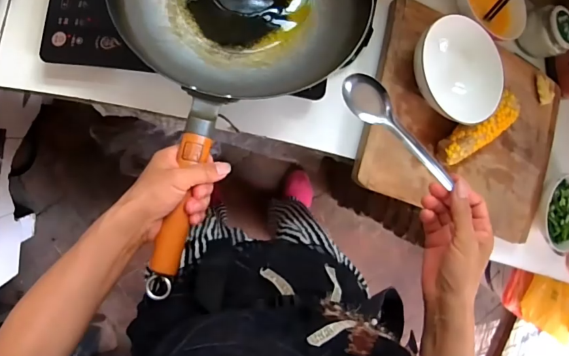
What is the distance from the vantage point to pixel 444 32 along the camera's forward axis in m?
0.555

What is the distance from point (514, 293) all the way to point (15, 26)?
1377 millimetres

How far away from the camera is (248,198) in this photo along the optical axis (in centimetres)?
137.8

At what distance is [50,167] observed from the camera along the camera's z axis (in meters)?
1.248

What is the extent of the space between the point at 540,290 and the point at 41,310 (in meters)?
1.278

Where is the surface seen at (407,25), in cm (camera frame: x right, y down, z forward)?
(20.5, -23.5, 61.1)

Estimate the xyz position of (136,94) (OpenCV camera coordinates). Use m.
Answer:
(-0.219, -0.130, 0.599)

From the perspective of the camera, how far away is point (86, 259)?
1.148 ft

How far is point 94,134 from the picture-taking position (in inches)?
48.11

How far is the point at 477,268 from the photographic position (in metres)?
0.361

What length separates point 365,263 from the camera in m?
1.441

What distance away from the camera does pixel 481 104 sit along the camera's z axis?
1.913ft

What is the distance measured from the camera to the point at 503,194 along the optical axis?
0.666 metres

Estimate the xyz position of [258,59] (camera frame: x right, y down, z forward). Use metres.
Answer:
(-0.028, -0.154, 0.532)

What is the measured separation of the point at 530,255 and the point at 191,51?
2.385ft
